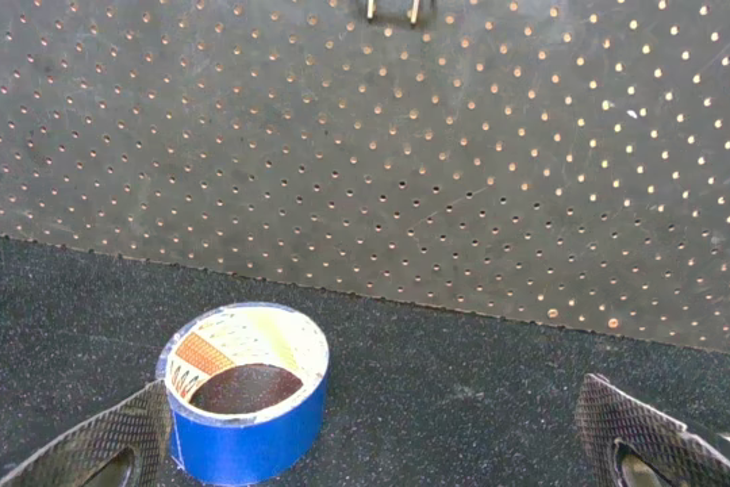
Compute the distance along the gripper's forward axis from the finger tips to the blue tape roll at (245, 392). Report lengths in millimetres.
128 mm

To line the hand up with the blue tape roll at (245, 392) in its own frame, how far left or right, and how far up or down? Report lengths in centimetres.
8.5 cm to the left; 13.9 cm down

